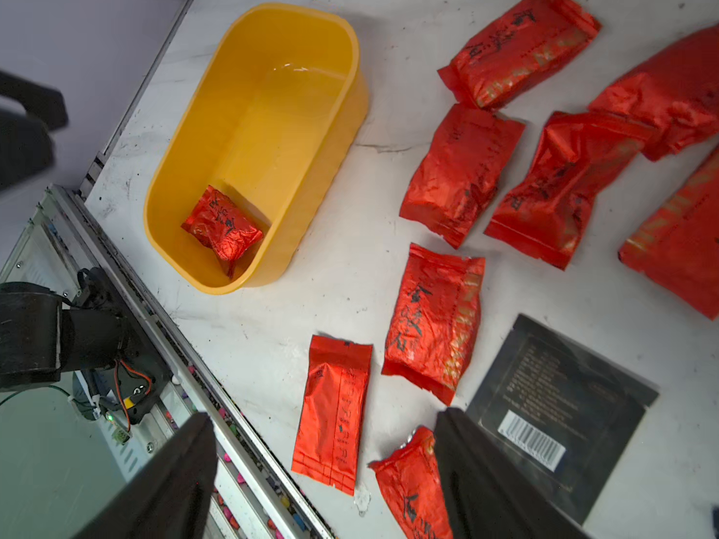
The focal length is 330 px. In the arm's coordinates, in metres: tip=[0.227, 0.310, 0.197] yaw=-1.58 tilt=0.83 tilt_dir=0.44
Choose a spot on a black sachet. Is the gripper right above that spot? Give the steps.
Black sachet: pixel (557, 411)
Where the gripper would land: (420, 373)
Offset right in the image ≈ 0.082 m
Offset up in the image ≈ -0.019 m
Image right, in the arm's axes = (cos(yaw), sin(yaw)) = (cos(-1.58), sin(-1.58)) = (-0.009, -1.000)
Image up, in the arm's axes = (-sin(yaw), cos(yaw)) = (1.000, -0.009)
Move = offset right × image right + offset up × image up = 0.082 × (-0.009, -1.000) + (-0.019) × (1.000, -0.009) = (-0.020, -0.082) m
Goal = tip + move = (0.227, 0.310) + (-0.020, -0.082) = (0.207, 0.228) m
Length of the move = √((-0.020)² + (-0.082)²) = 0.084 m
Lined up (within 0.02 m)? 0.084 ≥ 0.02, so no
